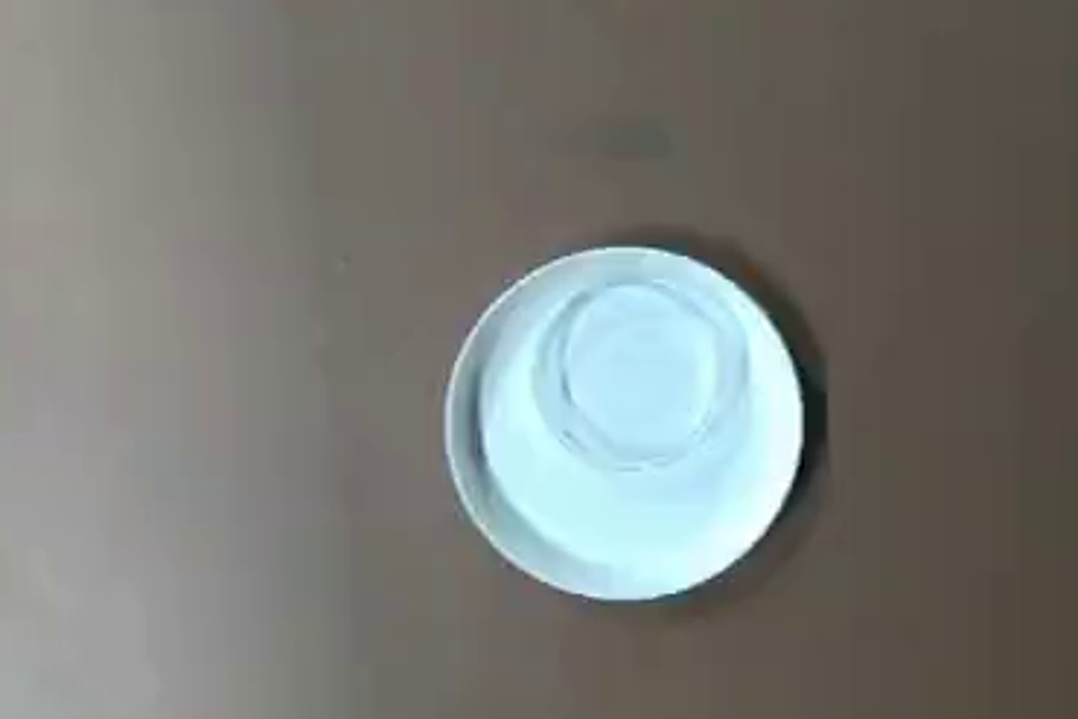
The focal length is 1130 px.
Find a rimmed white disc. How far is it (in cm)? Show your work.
Location: (622, 403)
Edge pixels: (447, 423), (802, 423)
Apparent span = 802 − 447 = 355 px
True span ≈ 18.7 cm
Depth = focal length × true span ÷ apparent span = 1130 × 18.7 ÷ 355 = 59.5 cm
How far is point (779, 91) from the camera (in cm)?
57.8
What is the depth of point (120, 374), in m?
0.608
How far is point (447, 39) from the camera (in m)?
0.578
